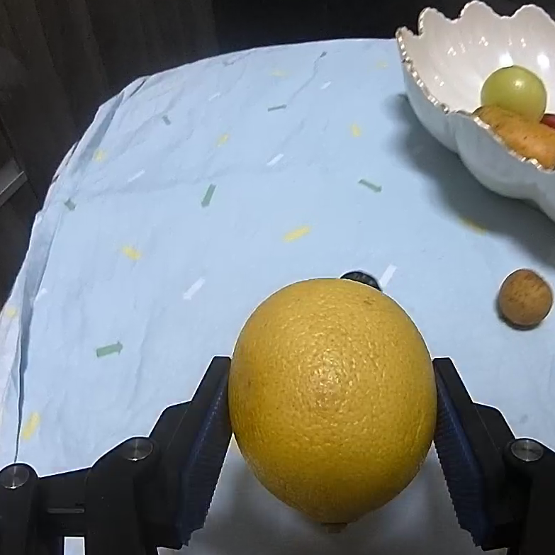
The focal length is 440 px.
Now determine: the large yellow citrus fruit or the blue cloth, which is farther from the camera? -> blue cloth
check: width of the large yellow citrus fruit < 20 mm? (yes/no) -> no
